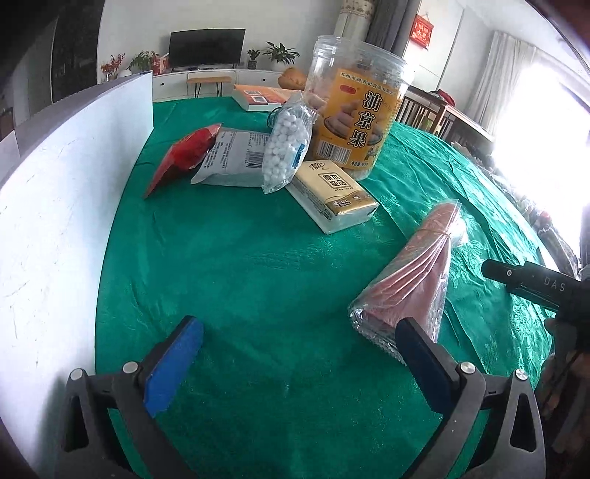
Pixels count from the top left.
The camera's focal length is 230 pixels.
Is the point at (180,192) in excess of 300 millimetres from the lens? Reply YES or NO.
NO
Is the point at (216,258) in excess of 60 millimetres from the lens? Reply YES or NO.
YES
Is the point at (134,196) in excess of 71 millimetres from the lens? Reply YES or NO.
YES
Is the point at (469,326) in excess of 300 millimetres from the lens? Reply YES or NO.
NO
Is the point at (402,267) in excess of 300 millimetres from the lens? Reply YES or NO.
NO
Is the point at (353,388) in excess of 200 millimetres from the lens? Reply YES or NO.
NO
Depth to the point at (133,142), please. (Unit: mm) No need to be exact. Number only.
191
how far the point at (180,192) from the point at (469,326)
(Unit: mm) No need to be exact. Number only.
285
